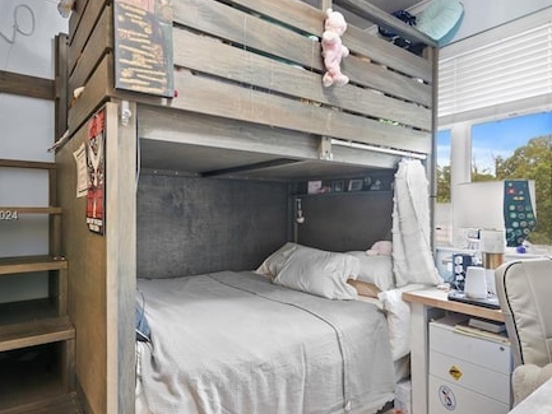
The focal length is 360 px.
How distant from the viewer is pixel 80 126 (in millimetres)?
1671

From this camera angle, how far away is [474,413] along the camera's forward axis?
191cm

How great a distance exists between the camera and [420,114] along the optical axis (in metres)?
2.54

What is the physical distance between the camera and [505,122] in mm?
2431

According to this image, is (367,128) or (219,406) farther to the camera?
(367,128)

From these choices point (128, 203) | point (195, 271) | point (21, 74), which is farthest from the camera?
point (195, 271)

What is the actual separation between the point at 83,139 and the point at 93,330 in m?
0.82

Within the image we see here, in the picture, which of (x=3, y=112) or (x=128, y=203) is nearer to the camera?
(x=128, y=203)

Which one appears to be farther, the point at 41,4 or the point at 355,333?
the point at 41,4

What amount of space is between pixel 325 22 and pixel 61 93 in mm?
1815

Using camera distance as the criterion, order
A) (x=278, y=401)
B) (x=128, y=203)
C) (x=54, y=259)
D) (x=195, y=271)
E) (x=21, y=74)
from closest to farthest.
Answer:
(x=128, y=203) < (x=278, y=401) < (x=54, y=259) < (x=21, y=74) < (x=195, y=271)

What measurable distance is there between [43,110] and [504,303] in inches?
122

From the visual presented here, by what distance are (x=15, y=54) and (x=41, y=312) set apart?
1897 mm

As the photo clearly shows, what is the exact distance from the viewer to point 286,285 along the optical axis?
108 inches

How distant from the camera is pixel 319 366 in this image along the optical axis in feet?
5.92

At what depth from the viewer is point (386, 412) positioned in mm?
2246

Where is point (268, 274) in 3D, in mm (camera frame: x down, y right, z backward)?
(594, -73, -3167)

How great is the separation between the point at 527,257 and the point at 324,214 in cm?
158

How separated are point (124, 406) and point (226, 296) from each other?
3.85 feet

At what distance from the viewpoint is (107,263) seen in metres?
1.24

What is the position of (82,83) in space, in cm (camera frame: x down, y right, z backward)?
(-57, -90, -167)

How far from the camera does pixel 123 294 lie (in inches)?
50.4

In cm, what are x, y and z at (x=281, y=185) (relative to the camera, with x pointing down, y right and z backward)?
(-21, 4, -369)
